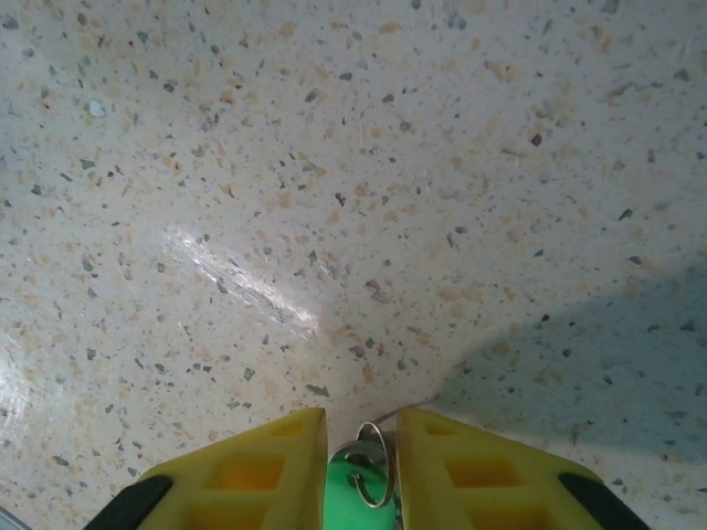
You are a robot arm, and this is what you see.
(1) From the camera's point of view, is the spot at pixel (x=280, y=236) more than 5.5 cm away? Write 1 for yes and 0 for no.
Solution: 1
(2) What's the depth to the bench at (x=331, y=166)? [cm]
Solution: Around 9.2 cm
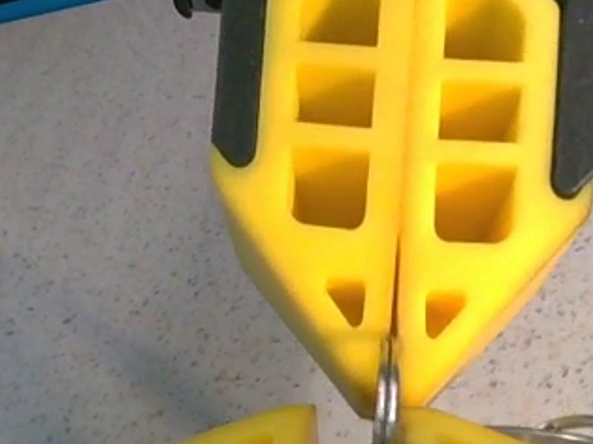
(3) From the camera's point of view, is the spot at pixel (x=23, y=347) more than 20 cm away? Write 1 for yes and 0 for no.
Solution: 1
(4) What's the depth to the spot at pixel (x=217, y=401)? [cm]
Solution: Around 31.8 cm
